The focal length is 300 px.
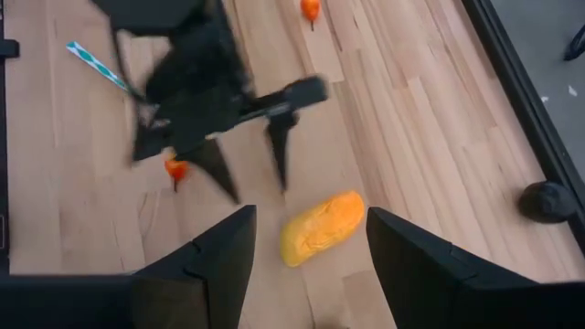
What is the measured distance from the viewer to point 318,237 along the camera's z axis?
342 millimetres

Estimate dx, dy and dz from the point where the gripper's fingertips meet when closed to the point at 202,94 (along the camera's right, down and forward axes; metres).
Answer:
(-0.071, -0.068, 0.092)

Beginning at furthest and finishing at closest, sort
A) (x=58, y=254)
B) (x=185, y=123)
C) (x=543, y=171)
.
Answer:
(x=543, y=171), (x=58, y=254), (x=185, y=123)

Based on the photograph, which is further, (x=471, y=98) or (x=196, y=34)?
(x=471, y=98)

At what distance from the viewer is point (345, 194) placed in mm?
365

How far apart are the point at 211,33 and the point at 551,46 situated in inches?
75.93

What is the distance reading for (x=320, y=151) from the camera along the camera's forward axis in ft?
1.373

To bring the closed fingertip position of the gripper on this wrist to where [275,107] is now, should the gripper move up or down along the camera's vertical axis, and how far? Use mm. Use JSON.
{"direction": "up", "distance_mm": 69}

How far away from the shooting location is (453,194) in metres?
0.418

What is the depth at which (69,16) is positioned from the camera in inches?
17.38

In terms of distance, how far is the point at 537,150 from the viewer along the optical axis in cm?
44.3

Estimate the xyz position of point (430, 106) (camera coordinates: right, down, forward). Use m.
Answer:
(0.215, -0.093, 0.453)

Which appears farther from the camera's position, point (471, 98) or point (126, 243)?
point (471, 98)

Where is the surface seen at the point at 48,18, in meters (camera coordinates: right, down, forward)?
(-0.361, -0.221, 0.438)

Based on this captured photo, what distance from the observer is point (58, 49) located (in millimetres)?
426

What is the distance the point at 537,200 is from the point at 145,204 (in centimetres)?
51.6

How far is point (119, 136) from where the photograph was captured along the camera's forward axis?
0.399 metres

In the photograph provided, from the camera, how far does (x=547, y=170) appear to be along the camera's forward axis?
436 millimetres

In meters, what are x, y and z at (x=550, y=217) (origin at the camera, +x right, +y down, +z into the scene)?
(0.341, 0.067, 0.384)

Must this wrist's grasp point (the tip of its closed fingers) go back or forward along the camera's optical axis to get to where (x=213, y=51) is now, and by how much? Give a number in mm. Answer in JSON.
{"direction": "forward", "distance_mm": 111}

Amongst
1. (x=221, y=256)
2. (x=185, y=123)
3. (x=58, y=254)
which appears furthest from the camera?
(x=58, y=254)

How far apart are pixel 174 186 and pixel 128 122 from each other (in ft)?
0.372

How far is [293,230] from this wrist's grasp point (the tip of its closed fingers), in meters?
0.246

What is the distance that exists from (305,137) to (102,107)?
11.27 inches

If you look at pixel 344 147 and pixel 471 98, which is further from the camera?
pixel 471 98

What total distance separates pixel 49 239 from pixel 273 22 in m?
0.431

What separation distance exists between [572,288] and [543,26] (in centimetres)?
207.7
